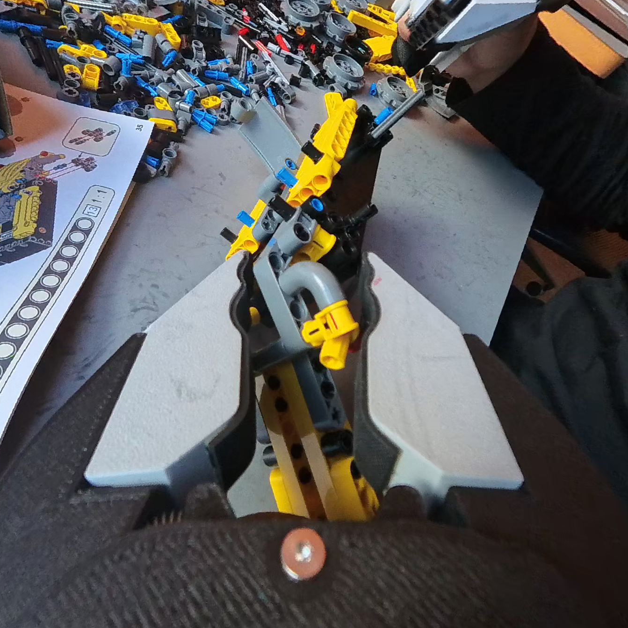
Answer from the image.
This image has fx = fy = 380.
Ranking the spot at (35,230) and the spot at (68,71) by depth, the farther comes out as the spot at (68,71).
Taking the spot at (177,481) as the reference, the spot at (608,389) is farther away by 0.175 meters.
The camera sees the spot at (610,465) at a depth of 0.220 meters.
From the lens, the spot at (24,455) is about 0.067 meters away.
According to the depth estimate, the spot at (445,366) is 0.085 meters from the camera.
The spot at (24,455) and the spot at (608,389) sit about 0.291 meters from each other.
